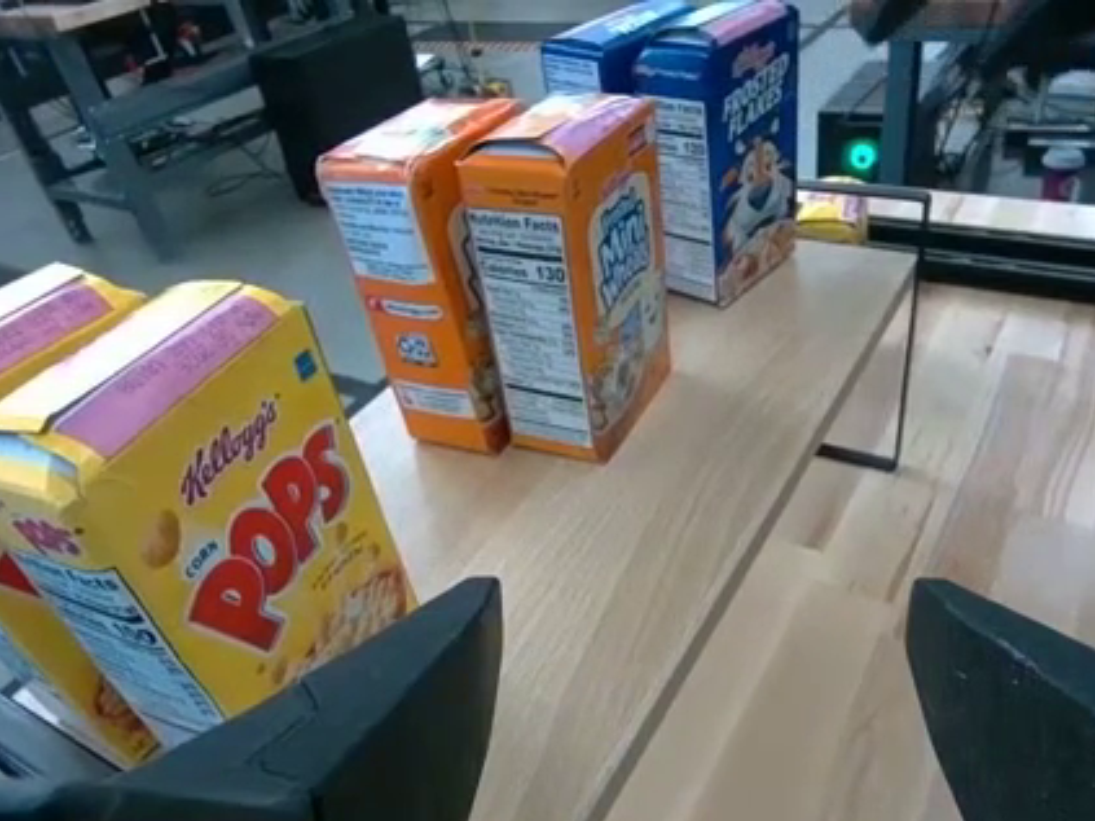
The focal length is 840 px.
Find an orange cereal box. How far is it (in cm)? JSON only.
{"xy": [563, 169], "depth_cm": 25.8}
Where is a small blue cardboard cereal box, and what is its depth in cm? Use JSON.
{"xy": [718, 63], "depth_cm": 33.9}
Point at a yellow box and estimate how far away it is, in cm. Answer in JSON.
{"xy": [159, 475], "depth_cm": 17.4}
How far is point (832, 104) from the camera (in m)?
2.136
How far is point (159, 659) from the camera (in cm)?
18.8
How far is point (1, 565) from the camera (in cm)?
20.0
